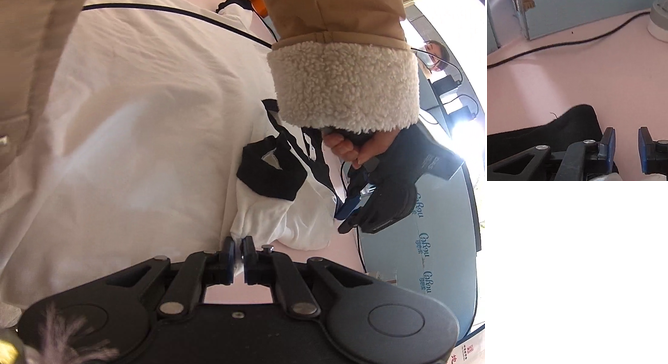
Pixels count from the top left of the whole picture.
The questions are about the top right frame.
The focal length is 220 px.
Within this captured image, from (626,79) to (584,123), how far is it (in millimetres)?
85

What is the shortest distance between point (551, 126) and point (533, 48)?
0.406ft

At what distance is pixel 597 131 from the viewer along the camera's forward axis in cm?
18.2

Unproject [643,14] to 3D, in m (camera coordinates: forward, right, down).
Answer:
(0.315, 0.100, -0.120)

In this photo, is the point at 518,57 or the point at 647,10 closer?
the point at 518,57

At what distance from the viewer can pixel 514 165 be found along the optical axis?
0.291 ft

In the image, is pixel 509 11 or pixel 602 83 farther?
pixel 509 11

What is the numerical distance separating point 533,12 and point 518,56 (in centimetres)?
5.7

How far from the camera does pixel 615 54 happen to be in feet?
0.867

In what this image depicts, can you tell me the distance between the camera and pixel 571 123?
0.605 ft

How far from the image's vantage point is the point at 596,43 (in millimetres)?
278

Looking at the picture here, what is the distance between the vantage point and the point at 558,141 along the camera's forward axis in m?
0.179

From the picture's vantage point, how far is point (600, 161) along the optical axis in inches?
3.90

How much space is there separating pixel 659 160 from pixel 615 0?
254mm

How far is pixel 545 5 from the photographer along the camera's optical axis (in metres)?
0.251

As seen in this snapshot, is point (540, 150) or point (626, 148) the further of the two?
point (626, 148)

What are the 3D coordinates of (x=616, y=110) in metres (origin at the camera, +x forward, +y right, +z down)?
(0.216, 0.039, 0.020)
